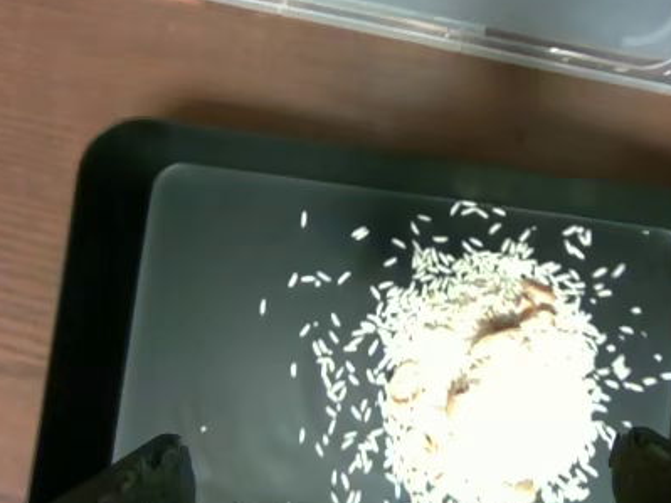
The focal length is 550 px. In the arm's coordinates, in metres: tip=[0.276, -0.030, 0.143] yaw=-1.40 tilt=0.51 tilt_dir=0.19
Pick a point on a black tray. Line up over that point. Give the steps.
Black tray: at (170, 359)
Where the gripper would land: (399, 360)
Gap right in the picture: about -0.105 m
Gap up in the picture: about -0.001 m
Picture right, in the arm's axes = (cos(yaw), sin(yaw)) = (cos(-1.40), sin(-1.40)) = (0.170, -0.985)
Picture up, in the arm's axes = (-sin(yaw), cos(yaw)) = (0.985, 0.170)
Move = gap right * picture right + gap up * picture up = -0.105 * (0.170, -0.985) + (-0.001) * (0.985, 0.170) = (-0.019, 0.103) m
New position = tip + move = (0.276, -0.030) + (-0.019, 0.103) = (0.257, 0.073) m
Distance to move = sqrt((-0.019)^2 + 0.103^2) = 0.105 m
Lined up before moving (within 0.02 m)? 0.105 >= 0.02, so no
